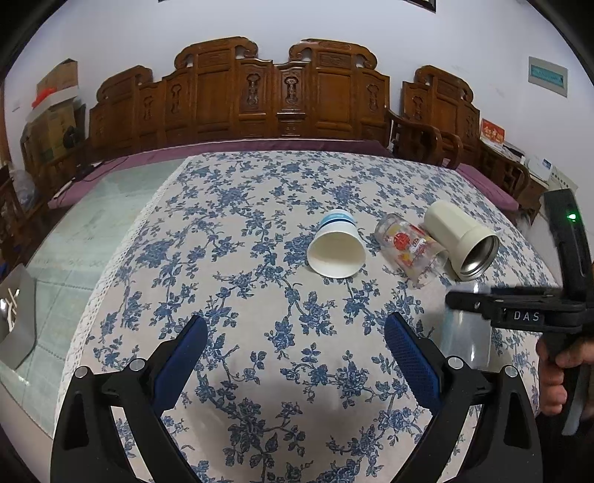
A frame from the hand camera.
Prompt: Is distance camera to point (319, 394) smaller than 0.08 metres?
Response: No.

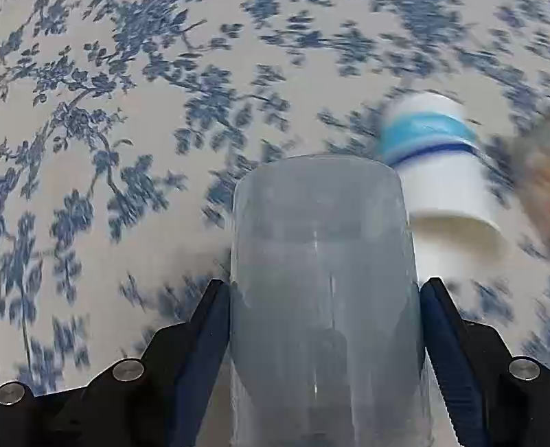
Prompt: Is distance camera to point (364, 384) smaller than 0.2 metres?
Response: Yes.

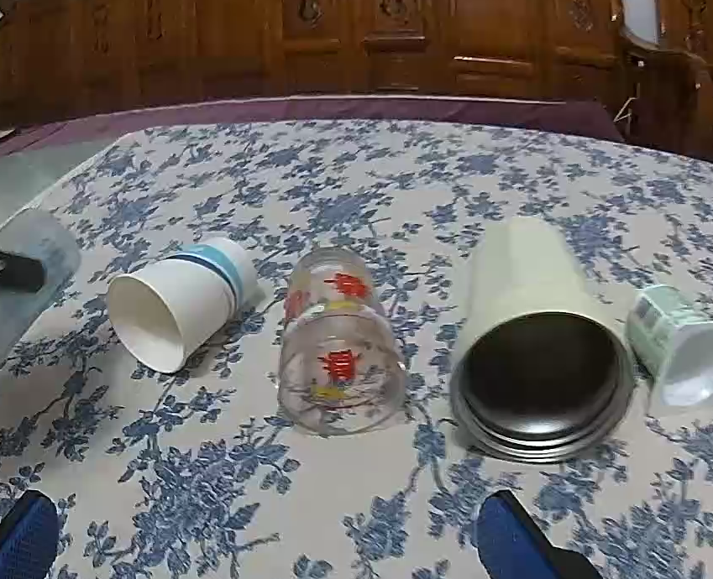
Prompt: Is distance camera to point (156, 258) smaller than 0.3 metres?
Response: No.

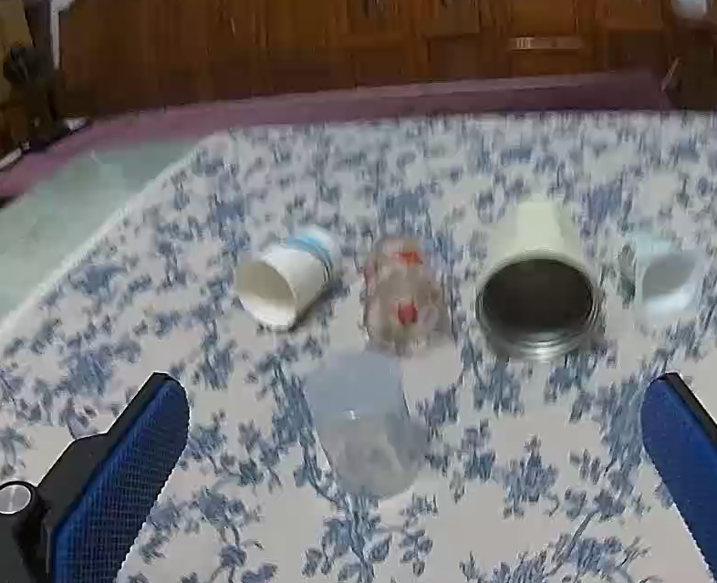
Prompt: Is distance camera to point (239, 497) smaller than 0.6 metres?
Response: Yes.

